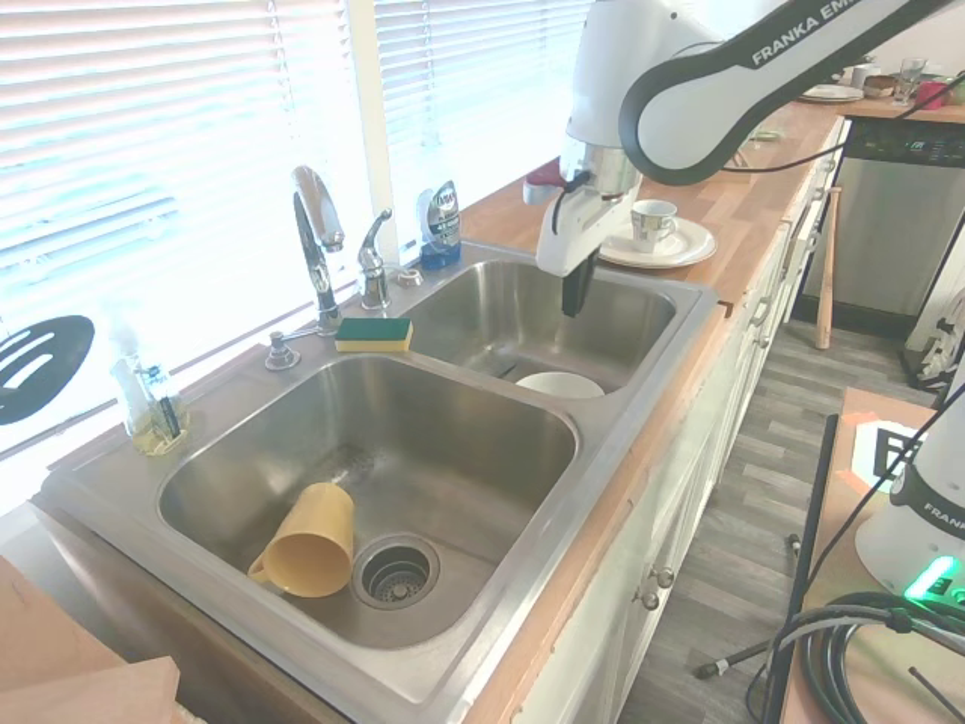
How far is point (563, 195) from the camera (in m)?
0.59
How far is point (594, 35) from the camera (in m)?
0.55
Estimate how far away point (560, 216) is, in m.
0.60
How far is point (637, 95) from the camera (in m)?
0.49
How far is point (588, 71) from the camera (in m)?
0.57
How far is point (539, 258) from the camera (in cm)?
63.3
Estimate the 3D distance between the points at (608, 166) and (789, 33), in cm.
20.4
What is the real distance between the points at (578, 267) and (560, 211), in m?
0.11
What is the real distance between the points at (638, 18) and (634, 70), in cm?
4.1
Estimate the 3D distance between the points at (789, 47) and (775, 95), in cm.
3.2
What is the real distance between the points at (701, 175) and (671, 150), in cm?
3.8
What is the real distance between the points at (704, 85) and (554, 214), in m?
0.18
